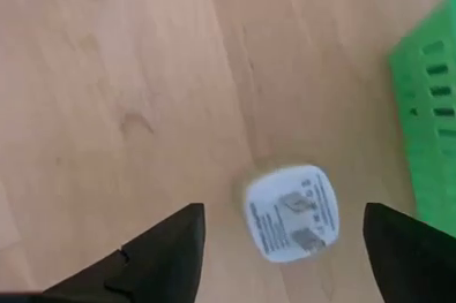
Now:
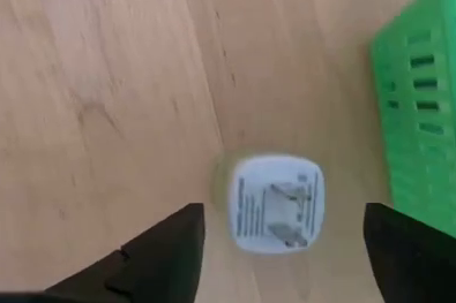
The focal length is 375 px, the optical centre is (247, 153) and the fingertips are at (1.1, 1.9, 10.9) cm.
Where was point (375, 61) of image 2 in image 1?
[394, 72]
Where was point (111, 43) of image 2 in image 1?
[150, 59]
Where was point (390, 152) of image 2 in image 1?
[412, 157]
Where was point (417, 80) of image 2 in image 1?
[434, 88]
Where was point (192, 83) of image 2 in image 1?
[222, 95]
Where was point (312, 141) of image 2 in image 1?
[338, 146]
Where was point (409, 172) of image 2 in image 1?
[429, 175]
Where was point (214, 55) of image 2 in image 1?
[242, 68]
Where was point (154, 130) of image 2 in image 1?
[188, 138]
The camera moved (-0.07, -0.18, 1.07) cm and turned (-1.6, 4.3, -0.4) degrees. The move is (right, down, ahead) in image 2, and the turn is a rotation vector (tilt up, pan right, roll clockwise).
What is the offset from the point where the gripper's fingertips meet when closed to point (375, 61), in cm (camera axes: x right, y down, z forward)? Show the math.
Same point in image 1: (394, 72)
Lens distortion: small
With the camera's turn undone = (394, 72) rotated by (1.6, -4.3, 0.4) degrees = (364, 64)
Disparity in x = 364 - 375 = -11 px
Pixels from centre = 364 - 247 = 117 px
Depth = (focal length × move right - pixels from centre × move ahead) / disparity = (375 × (-0.07) - 117 × 1.07) / (-11) = (-26.25 - 125.19) / (-11) = -151.44 / (-11) = 13.8 cm
Right of the camera = (x - centre x) × depth / focal length = (375 - 247) × 13.8 / 375 = 4.7 cm
Down from the camera = (y - centre y) × depth / focal length = (61 - 153) × 13.8 / 375 = -3.4 cm
From the fingertips = (right, down, depth) - fingertips = (4.7, -3.4, 13.8) - (1.1, 1.9, 10.9) = (3.6, -5.3, 2.9) cm
Would the fingertips close on that exact spot? no
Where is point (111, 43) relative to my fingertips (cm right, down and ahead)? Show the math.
Same point in image 1: (150, 59)
Lens distortion: small
With the camera's turn undone = (150, 59) rotated by (1.6, -4.3, 0.4) degrees = (119, 45)
Disparity in x = 119 - 111 = 8 px, too small to triangulate
Depth by eye ≈ 12.6 cm
Right of the camera = (x - centre x) × depth / focal length = (111 - 247) × 12.6 / 375 = -4.6 cm
Down from the camera = (y - centre y) × depth / focal length = (43 - 153) × 12.6 / 375 = -3.7 cm
From the fingertips = (right, down, depth) - fingertips = (-4.6, -3.7, 12.6) - (1.1, 1.9, 10.9) = (-5.7, -5.6, 1.7) cm
Would the fingertips close on that exact spot? no
